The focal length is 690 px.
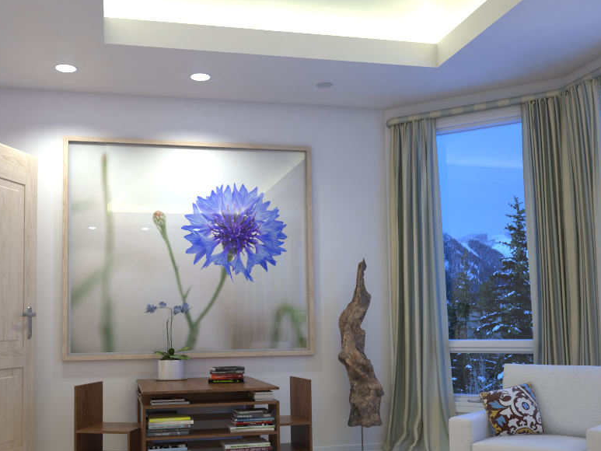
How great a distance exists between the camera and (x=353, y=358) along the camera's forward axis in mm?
4532

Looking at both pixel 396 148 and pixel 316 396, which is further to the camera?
pixel 396 148

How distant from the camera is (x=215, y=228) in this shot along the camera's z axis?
4675mm

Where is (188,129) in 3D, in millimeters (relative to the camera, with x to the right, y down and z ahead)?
(-767, -654, 4734)

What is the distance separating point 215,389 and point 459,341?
1870 mm

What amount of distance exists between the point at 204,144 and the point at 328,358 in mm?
1712

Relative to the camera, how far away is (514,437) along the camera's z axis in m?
3.44

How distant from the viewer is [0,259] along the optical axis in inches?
152

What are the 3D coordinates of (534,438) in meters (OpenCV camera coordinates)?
(1.15, 1.05, 3.38)

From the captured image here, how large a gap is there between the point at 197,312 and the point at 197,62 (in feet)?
5.27

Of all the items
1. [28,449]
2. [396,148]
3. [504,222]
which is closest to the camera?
[28,449]

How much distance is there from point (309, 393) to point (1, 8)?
8.71ft

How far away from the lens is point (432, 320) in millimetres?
4757

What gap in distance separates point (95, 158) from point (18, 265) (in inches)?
35.8

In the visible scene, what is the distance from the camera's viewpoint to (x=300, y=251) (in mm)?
4813

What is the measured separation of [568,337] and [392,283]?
3.96 feet

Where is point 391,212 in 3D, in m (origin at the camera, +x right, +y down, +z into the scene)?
(0.65, -0.09, 4.98)

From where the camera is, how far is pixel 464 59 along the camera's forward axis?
4.25 meters

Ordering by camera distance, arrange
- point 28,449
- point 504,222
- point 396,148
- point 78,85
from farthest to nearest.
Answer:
point 396,148 → point 504,222 → point 78,85 → point 28,449

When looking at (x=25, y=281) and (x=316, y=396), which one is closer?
(x=25, y=281)

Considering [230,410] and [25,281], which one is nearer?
[25,281]

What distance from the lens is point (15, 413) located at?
12.8 ft

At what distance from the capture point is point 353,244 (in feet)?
16.2
